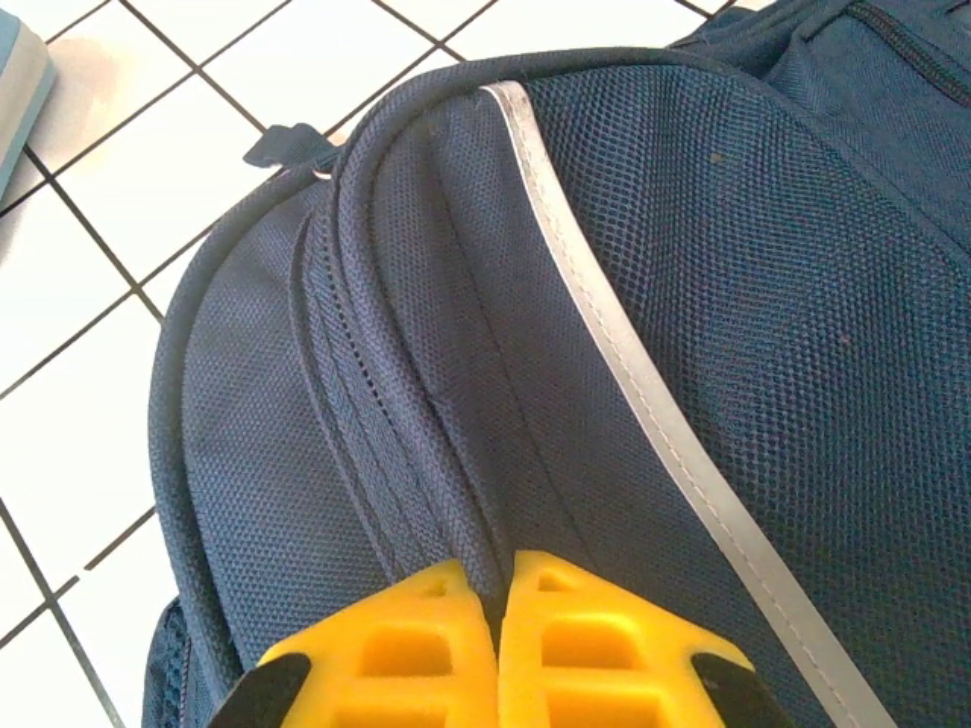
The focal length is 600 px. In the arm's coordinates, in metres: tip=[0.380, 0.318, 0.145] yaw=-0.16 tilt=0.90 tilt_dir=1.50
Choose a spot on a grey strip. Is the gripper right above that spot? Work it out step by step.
Grey strip: pixel (813, 648)
Going straight down, the gripper lands at: (539, 620)
Error right in the picture ≈ 0.055 m
Error up in the picture ≈ -0.009 m
Picture right, in the arm's axes = (cos(yaw), sin(yaw)) = (cos(-0.16), sin(-0.16)) = (0.987, -0.159)
Picture up, in the arm's axes = (-sin(yaw), cos(yaw)) = (0.159, 0.987)
Move = error right × picture right + error up × picture up = 0.055 × (0.987, -0.159) + (-0.009) × (0.159, 0.987) = (0.053, -0.018) m
Target = tip + move = (0.380, 0.318) + (0.053, -0.018) = (0.433, 0.300) m
Distance to move = √(0.053² + (-0.018)²) = 0.056 m
Lined up (within 0.02 m)? 0.056 ≥ 0.02, so no
